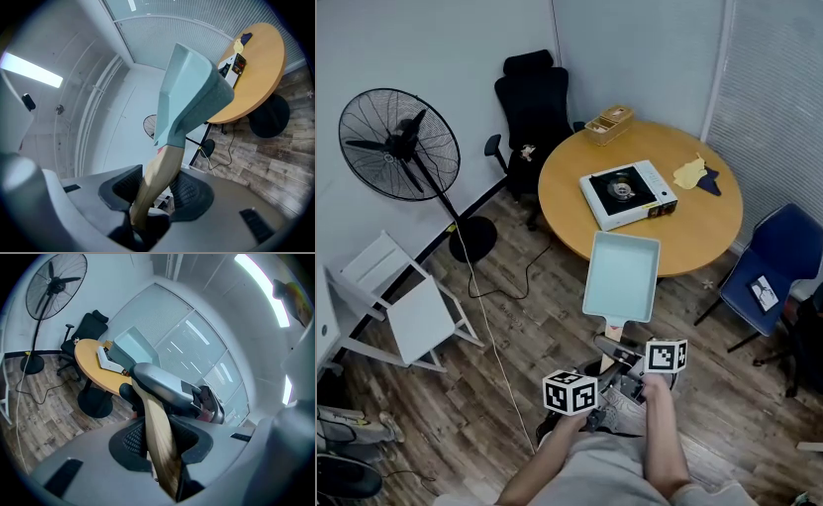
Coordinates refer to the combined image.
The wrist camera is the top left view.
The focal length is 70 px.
### Measure how far the spot at pixel x=105, y=94 and the spot at pixel x=148, y=135 are from each other. Report lengths in meters. Leave out the unit.
1.63

### For this image, is the camera closer to the spot at pixel x=114, y=69 or not, when compared with the spot at pixel x=95, y=137? Answer yes or no.
Yes

### Which of the spot at pixel x=154, y=124 and the spot at pixel x=117, y=90 is the camera farther from?
spot at pixel x=117, y=90

### How far is the spot at pixel x=105, y=94 from me, looking through this camera? Report lengths in meters. Leave out the unit.
1.68

### The spot at pixel x=125, y=100 — depth? Report lengths in meters. Leave out the unit.
1.68

